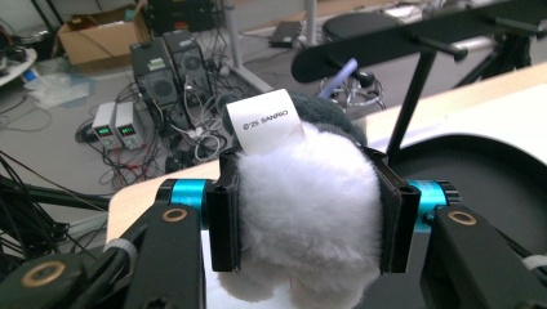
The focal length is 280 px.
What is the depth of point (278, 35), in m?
2.17
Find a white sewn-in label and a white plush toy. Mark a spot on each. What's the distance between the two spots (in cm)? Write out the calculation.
White sewn-in label: pixel (265, 119), depth ≈ 9.2 cm
White plush toy: pixel (310, 207), depth ≈ 7.8 cm
Offset across the image ≈ 2.9 cm
Depth offset = 9.2 − 7.8 = 1.4 cm
Total distance = √(offset across the image² + depth offset²) = √(2.9² + 1.4²) = 3.2 cm
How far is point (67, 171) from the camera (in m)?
1.36
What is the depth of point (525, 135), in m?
0.38
